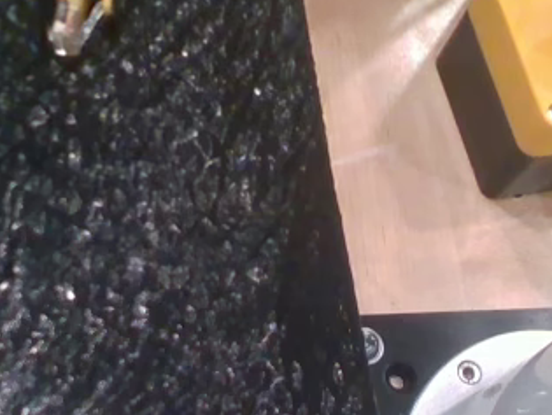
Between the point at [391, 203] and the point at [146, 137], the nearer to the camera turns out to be the point at [146, 137].
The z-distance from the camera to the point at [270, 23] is thirty-four centimetres.
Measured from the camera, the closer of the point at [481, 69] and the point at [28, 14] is the point at [28, 14].
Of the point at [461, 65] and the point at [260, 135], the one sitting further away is the point at [461, 65].
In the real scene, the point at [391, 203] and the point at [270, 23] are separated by ten centimetres, point to point.
